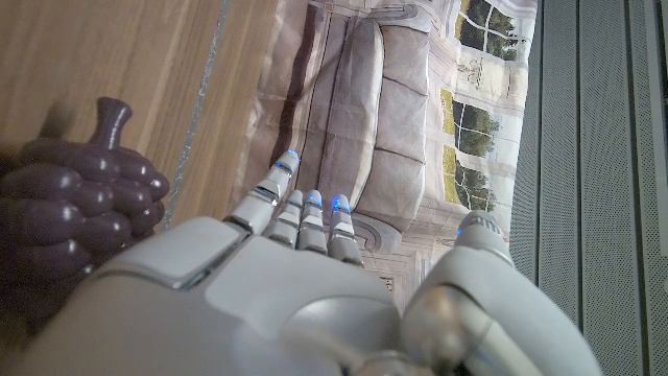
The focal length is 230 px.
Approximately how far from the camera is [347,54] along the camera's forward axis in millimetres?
617

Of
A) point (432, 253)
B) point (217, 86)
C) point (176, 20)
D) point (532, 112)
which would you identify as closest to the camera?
point (176, 20)

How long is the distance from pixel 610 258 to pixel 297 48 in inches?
58.58

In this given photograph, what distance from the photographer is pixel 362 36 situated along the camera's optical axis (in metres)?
0.634

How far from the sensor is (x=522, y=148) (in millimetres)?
1462

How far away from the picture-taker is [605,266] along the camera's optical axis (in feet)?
3.376

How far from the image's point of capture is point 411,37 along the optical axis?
0.650 m

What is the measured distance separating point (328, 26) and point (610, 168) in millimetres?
1407

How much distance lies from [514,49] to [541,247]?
1.012m

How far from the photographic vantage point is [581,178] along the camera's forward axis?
118.1 centimetres

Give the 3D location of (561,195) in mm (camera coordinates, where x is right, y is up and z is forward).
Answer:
(1187, 3, 1243)

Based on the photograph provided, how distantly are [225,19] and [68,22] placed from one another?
238 millimetres

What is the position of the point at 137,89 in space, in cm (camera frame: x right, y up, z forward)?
(-16.1, 7.9, 18.7)

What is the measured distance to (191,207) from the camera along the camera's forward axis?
33.7 centimetres

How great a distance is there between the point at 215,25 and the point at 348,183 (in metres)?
0.347

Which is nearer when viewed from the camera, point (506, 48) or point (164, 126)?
point (164, 126)

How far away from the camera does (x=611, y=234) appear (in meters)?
1.037

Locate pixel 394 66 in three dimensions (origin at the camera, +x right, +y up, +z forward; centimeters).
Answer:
(14.8, 31.6, 61.5)

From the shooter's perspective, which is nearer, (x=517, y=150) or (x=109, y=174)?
(x=109, y=174)

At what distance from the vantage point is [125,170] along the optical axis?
0.126 m

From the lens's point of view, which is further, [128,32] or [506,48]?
[506,48]

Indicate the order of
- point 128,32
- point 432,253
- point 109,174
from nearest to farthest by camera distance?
point 109,174
point 128,32
point 432,253

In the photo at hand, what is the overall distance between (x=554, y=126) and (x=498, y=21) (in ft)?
3.020
